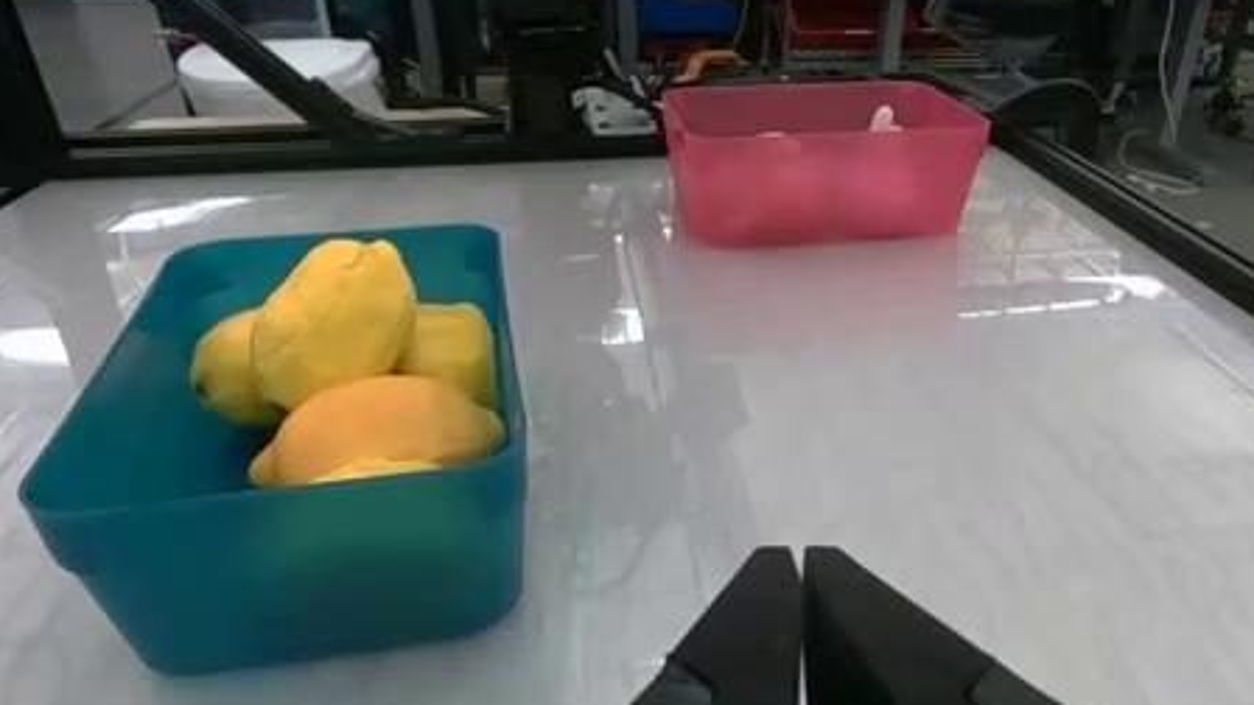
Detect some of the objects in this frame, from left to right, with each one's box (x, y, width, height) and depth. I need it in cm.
1. teal plastic bin: [20, 227, 506, 447], 28.6 cm
2. yellow lemon: [190, 311, 93, 114], 33.1 cm
3. yellow lemon: [252, 241, 165, 167], 31.4 cm
4. yellow lemon: [397, 302, 101, 106], 34.2 cm
5. pink plastic bin: [663, 81, 325, 165], 51.3 cm

